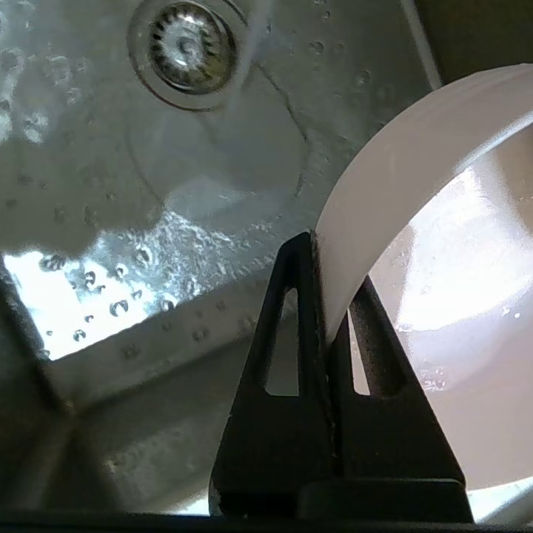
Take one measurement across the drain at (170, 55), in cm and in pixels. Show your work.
Real span ≈ 10.0 cm
Edges: (131, 55), (236, 55)
Apparent span = 236 − 131 = 105 px
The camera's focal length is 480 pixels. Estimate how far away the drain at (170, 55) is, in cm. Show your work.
Distance from the camera = focal length × real span ÷ apparent span = 480 × 10.0 ÷ 105 = 45.7 cm
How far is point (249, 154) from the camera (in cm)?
47.6
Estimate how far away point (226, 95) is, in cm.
47.1
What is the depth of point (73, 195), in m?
0.43
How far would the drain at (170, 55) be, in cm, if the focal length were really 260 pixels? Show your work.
Distance from the camera = focal length × real span ÷ apparent span = 260 × 10.0 ÷ 105 = 24.8 cm
